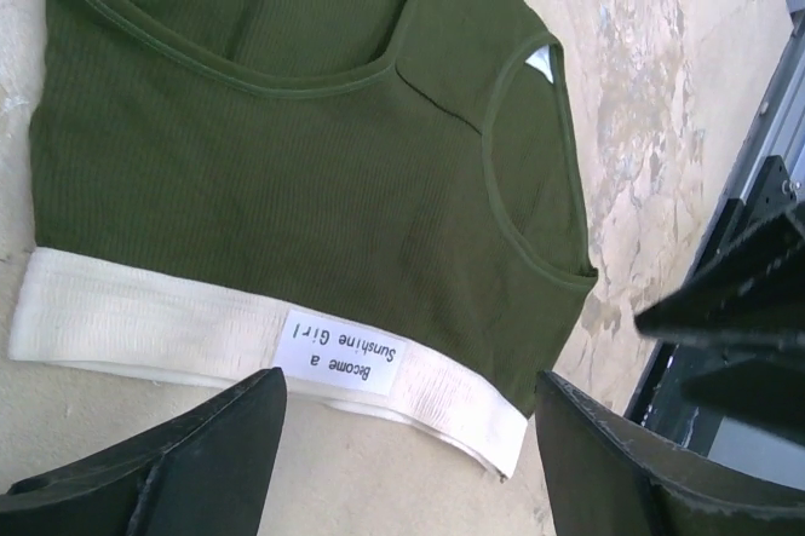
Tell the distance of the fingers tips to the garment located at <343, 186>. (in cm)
12.1
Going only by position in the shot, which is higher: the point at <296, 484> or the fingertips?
the fingertips
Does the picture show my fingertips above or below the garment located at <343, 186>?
below
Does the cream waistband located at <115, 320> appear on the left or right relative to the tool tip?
left
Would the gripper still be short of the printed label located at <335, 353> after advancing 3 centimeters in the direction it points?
yes
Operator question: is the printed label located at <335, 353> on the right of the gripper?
no
